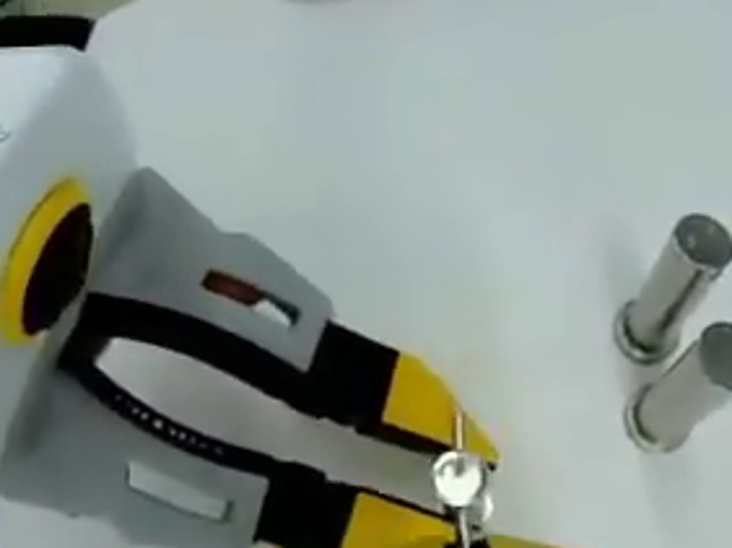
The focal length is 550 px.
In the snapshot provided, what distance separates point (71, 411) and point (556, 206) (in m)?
0.196

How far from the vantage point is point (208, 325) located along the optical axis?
130 millimetres

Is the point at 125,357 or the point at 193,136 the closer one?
the point at 125,357

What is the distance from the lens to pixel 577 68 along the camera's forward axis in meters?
0.266

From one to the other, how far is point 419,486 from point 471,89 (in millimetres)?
193

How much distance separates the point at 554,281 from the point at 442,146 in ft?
0.281

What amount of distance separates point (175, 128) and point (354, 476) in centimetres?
21.6

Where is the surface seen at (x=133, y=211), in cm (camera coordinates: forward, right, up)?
(12.4, -5.6, 1.5)

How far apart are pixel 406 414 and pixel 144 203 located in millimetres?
86

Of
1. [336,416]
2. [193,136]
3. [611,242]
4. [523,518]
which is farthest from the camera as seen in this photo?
[193,136]

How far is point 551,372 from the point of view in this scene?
7.41 inches

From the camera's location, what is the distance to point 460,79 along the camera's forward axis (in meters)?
0.273

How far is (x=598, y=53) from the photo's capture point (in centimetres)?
27.0

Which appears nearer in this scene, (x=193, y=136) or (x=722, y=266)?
(x=722, y=266)

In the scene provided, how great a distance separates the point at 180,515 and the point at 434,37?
0.903 ft

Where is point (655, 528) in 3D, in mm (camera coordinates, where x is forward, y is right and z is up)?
(152, 95, -86)

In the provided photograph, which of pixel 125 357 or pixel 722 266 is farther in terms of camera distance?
pixel 125 357

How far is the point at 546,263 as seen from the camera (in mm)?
211

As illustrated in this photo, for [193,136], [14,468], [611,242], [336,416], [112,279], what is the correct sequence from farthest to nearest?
[193,136] > [611,242] > [336,416] > [112,279] > [14,468]

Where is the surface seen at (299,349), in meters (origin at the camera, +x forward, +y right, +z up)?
(0.137, -0.017, -0.019)

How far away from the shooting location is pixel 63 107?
6.6cm

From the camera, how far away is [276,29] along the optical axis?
0.326 meters

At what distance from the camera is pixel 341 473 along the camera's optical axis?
0.184 m
